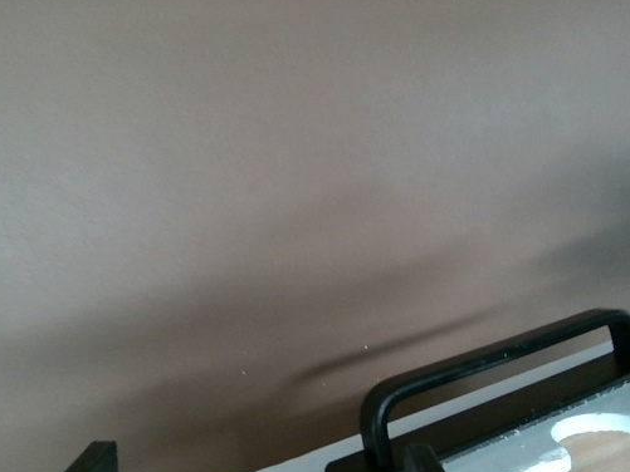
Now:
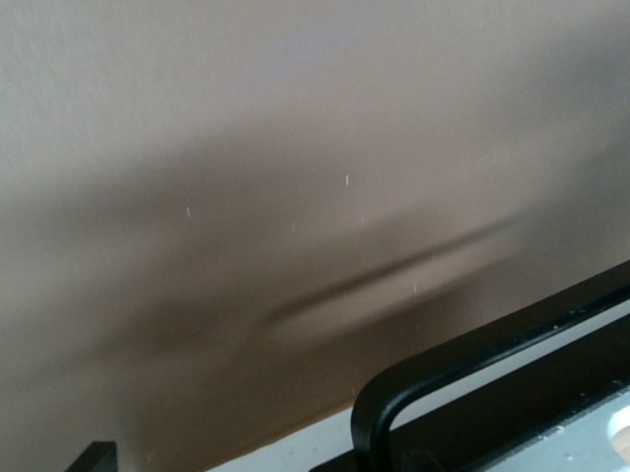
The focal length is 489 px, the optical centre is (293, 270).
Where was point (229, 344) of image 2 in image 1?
out of view
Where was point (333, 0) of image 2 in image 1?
[354, 224]
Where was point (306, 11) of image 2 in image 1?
[334, 232]
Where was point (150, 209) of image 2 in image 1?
[214, 376]
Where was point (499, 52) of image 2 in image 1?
[478, 254]
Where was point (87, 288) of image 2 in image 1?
[160, 440]
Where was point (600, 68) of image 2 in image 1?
[558, 262]
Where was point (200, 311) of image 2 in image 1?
[246, 461]
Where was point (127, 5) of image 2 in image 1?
[212, 233]
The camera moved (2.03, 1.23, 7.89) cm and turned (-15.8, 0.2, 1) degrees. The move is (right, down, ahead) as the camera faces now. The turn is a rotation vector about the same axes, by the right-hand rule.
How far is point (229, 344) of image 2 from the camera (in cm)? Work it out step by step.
Match in image 1: out of view, so can't triangulate
Estimated depth: about 28.7 cm
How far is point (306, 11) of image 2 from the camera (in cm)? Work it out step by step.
Match in image 1: (334, 232)
Lens distortion: small
Without the rotation = (334, 232) rotated by (15.8, -0.2, -1) degrees = (333, 89)
Disparity in y = 89 - 11 = 78 px
Pixels from centre = 89 - 270 = -181 px
Depth = (focal length * move down - pixels from centre * move ahead) / disparity = (489 * 1.23 - (-181) * 7.89) / 78 = (601.47 - (-1428.09)) / 78 = 2029.56 / 78 = 26.0 cm
